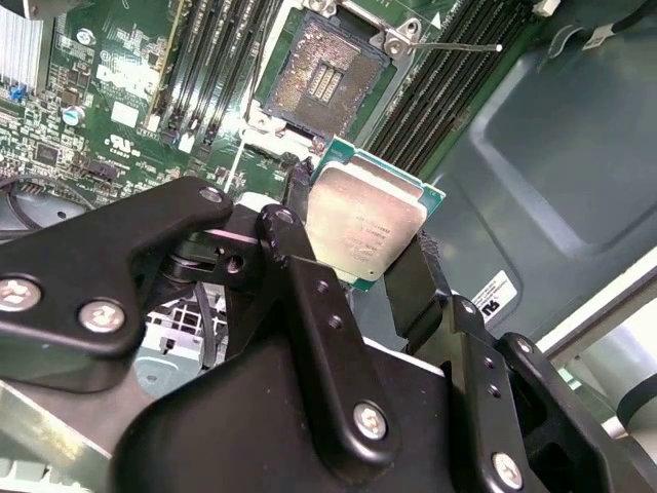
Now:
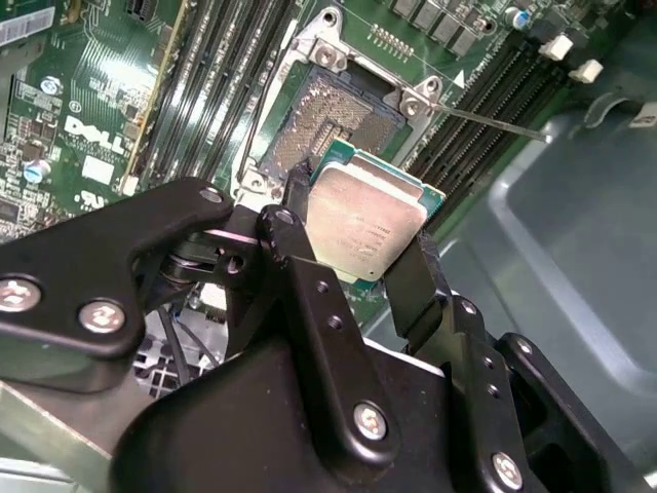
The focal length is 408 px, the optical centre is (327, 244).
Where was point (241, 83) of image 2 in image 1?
[246, 30]
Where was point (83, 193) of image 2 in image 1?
[112, 137]
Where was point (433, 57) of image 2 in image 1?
[412, 1]
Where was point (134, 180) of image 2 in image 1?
[157, 119]
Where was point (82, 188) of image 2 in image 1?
[111, 132]
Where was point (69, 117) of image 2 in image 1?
[100, 66]
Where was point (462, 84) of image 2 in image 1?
[439, 25]
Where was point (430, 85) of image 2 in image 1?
[411, 27]
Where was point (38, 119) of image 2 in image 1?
[74, 68]
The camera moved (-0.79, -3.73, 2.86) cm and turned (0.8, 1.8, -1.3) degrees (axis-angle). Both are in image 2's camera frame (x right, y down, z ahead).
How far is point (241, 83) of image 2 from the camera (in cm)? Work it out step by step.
Match in image 1: (246, 30)
Lens distortion: small
With the camera's turn undone = (246, 30) rotated by (-0.8, -1.8, 1.3) degrees = (238, 34)
Disparity in y = 34 - 83 = -49 px
Pixels from centre = 34 - 244 = -210 px
Depth = (focal length · move down - pixels from centre · move ahead) / disparity = (408 · (-3.73) - (-210) · 2.86) / (-49) = (-1521.84 - (-600.6)) / (-49) = -921.24 / (-49) = 18.8 cm
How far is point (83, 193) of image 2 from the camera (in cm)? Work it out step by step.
Match in image 1: (112, 137)
Lens distortion: small
With the camera's turn undone = (112, 137) rotated by (-0.8, -1.8, 1.3) degrees = (99, 136)
Disparity in y = 136 - 193 = -57 px
Pixels from centre = 136 - 244 = -108 px
Depth = (focal length · move down - pixels from centre · move ahead) / disparity = (408 · (-3.73) - (-108) · 2.86) / (-57) = (-1521.84 - (-308.88)) / (-57) = -1212.96 / (-57) = 21.3 cm
